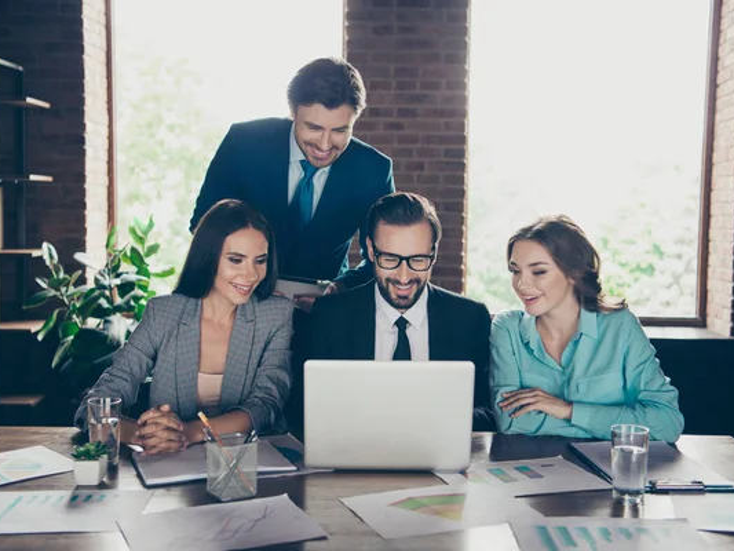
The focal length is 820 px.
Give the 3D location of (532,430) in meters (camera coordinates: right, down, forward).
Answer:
(0.43, 0.40, 2.13)

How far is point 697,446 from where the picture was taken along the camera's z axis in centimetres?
202

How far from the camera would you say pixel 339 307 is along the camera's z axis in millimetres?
2466

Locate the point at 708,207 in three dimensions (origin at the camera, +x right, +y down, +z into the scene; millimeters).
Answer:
(1862, -372, 4494)

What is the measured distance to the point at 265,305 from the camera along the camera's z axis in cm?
249

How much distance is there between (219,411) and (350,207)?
0.86m

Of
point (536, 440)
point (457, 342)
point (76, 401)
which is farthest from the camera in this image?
point (76, 401)

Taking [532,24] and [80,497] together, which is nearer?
[80,497]

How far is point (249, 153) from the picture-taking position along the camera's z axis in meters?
2.83

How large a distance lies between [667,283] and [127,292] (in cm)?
287

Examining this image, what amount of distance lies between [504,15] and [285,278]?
2.49 metres

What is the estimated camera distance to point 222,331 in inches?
98.1

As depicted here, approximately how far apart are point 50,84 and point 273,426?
273 centimetres

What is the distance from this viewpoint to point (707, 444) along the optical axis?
2.04 metres

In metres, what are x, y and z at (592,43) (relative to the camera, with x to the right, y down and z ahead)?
(1.25, -1.28, 4.55)

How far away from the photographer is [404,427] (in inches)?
67.0

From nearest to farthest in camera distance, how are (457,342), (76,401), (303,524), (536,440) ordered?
(303,524) < (536,440) < (457,342) < (76,401)

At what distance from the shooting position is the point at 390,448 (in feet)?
5.64

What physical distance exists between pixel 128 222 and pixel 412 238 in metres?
2.67

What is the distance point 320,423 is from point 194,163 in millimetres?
3133

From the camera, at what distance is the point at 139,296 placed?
393 centimetres

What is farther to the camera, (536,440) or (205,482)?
(536,440)

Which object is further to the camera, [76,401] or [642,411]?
[76,401]
